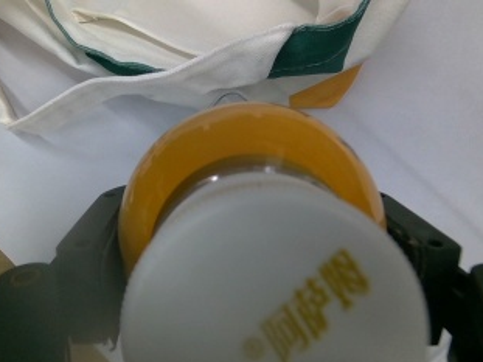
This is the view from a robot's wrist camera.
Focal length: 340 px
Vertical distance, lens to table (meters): 0.278
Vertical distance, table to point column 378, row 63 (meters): 0.000
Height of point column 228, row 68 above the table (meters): 0.112
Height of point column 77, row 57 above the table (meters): 0.064
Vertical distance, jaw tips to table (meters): 0.167
